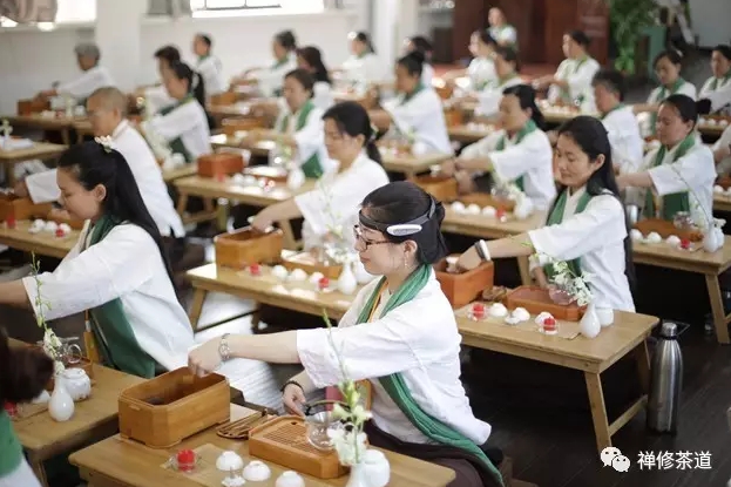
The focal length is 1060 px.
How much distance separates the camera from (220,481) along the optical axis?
8.31ft

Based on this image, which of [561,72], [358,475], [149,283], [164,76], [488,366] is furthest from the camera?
[561,72]

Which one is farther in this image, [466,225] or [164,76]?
[164,76]

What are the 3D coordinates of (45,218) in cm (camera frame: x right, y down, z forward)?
(-165, -13, 545)

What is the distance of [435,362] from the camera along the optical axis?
2.79 metres

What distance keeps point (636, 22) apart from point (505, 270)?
822cm

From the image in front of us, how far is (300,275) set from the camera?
455 centimetres

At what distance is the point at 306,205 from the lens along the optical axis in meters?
5.10

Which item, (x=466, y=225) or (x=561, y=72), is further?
(x=561, y=72)

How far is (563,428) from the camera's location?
418 centimetres

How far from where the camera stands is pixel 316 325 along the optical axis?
5167 mm

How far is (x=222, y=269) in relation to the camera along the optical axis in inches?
185

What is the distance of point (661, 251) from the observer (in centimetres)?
494

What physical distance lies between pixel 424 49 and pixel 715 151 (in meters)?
5.28

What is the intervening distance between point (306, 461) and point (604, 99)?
512 centimetres

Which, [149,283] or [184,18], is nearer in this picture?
[149,283]

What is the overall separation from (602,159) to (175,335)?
1.79 metres

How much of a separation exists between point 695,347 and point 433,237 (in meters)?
2.68

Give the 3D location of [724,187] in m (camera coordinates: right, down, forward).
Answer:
(2.08, -0.33, 6.13)

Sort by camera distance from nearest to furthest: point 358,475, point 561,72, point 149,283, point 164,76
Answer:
point 358,475 < point 149,283 < point 164,76 < point 561,72

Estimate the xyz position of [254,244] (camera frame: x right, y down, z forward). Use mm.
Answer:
(-497, 5, 4701)

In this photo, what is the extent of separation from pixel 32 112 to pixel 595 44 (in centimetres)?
837

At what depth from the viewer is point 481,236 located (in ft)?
17.6
